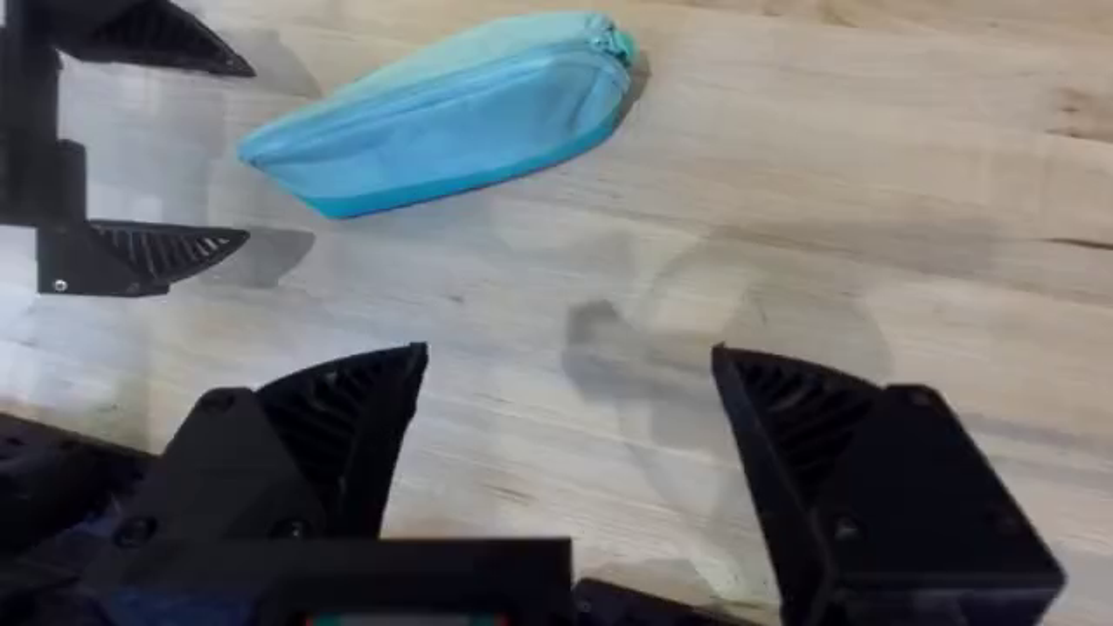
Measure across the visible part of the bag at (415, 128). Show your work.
Actual span ≈ 23.5 cm
Endpoints: (270, 177), (633, 56)
Apparent span = √((633 - 270)² + (177 - 56)²) = 383 px
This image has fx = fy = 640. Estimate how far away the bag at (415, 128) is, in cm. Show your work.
Depth = focal length × actual span / apparent span = 640 × 23.5 / 383 = 39.3 cm
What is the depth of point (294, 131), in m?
0.35
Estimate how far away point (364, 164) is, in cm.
39.0
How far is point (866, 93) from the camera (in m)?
0.38
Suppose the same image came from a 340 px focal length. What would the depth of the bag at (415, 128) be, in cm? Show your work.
Depth = focal length × actual span / apparent span = 340 × 23.5 / 383 = 20.9 cm
